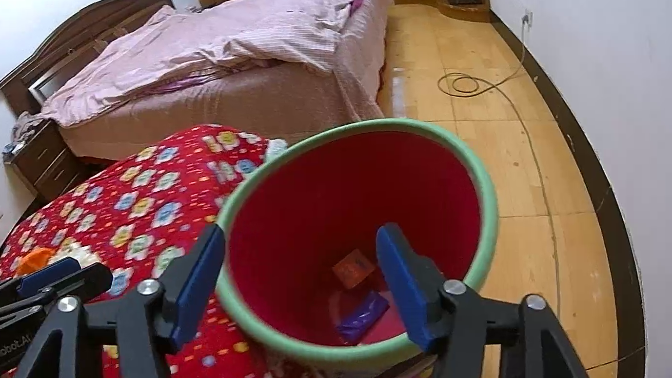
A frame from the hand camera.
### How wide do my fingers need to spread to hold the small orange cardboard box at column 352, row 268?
5.2cm

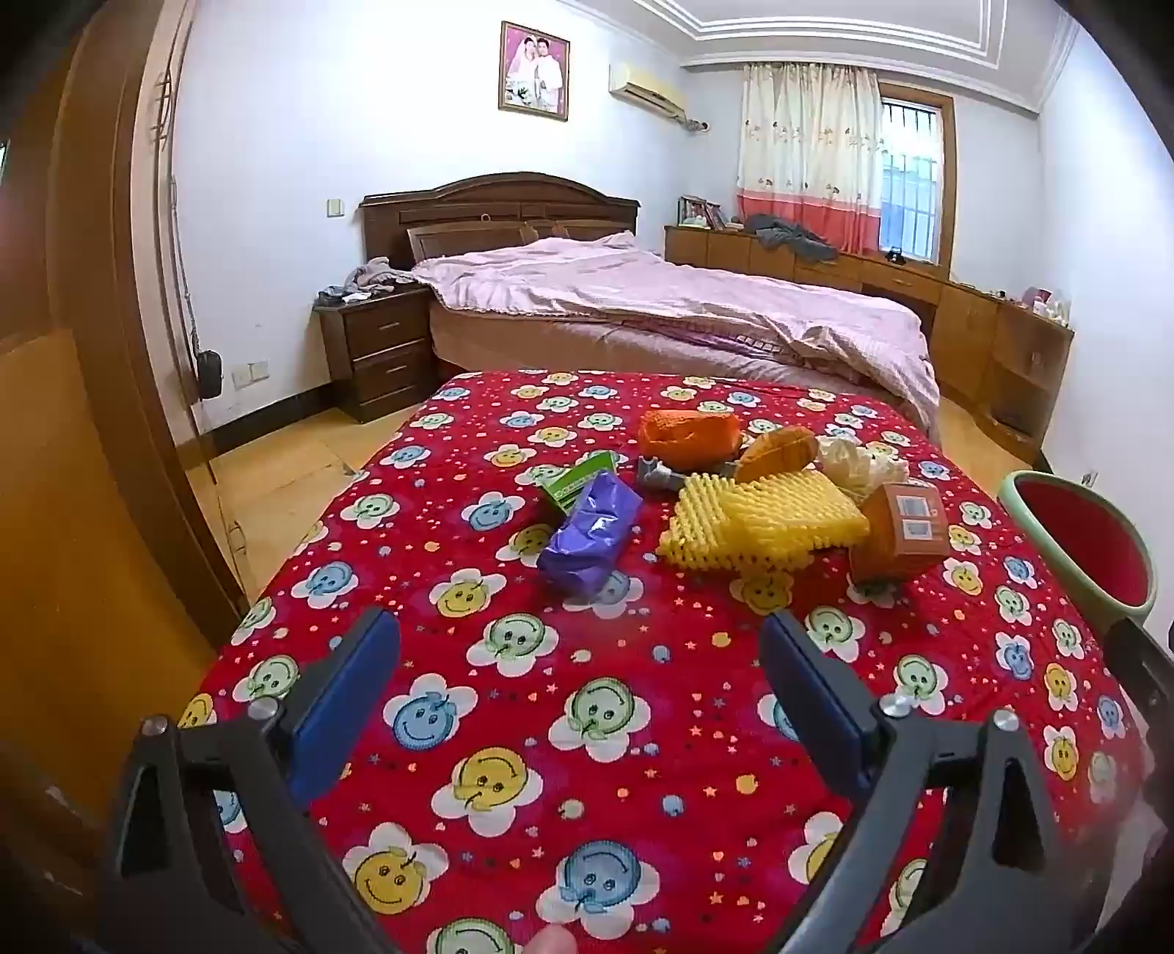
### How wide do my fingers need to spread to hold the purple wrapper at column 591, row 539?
3.6cm

